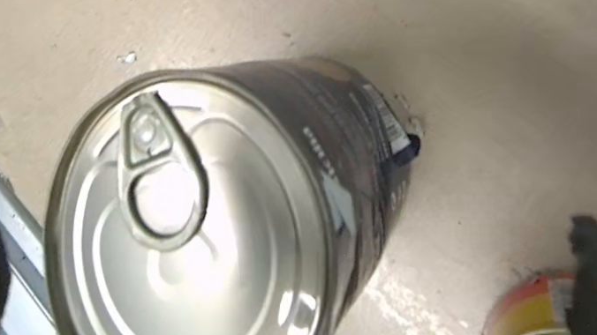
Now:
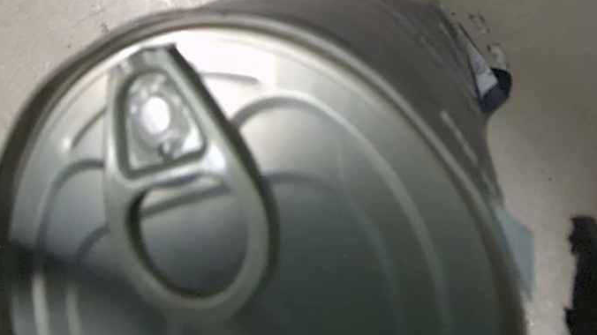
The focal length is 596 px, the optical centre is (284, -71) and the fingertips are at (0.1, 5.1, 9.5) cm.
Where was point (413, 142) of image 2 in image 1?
[280, 141]
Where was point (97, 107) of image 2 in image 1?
[114, 129]
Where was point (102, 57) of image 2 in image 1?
[118, 100]
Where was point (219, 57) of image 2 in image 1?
[180, 97]
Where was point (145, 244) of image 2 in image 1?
[137, 206]
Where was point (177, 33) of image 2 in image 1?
[159, 84]
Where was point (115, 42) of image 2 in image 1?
[124, 92]
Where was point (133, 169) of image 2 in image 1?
[133, 163]
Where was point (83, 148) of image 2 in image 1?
[105, 155]
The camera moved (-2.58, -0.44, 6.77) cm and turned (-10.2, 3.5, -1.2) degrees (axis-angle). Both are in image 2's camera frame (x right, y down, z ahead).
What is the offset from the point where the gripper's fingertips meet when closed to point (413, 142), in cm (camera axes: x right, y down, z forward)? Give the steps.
Same point in image 1: (280, 141)
Lens distortion: small
Without the rotation = (280, 141) rotated by (10.2, -3.5, 1.2) degrees = (241, 27)
Shift in x = 241 − 413 = -172 px
Pixels from centre = 241 − 284 = -43 px
Depth = (focal length × move right − pixels from centre × move ahead) / shift = (596 × (-2.58) − (-43) × 6.77) / (-172) = (-1537.68 − (-291.11)) / (-172) = -1246.57 / (-172) = 7.2 cm
Right of the camera ≈ 1.6 cm
Down from the camera ≈ 2.4 cm
Offset = (right, down, depth) − fingertips = (1.6, 2.4, 7.2) − (0.1, 5.1, 9.5) = (1.5, -2.7, -2.3) cm
Would closing now pinch that exact spot? no
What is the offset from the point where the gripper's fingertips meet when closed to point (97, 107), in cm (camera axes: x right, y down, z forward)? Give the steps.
Same point in image 1: (114, 129)
Lens distortion: small, but non-square pixels can throw off triangulation
Depth by eye ≈ 8.2 cm
Right of the camera = (x − centre x) × depth / focal length = (97 − 284) × 8.2 / 596 = -2.6 cm
Down from the camera = (y − centre y) × depth / focal length = (107 − (-71)) × 8.2 / 596 = 2.4 cm
Offset = (right, down, depth) − fingertips = (-2.6, 2.4, 8.2) − (0.1, 5.1, 9.5) = (-2.7, -2.7, -1.3) cm
Would closing now pinch that exact spot? no
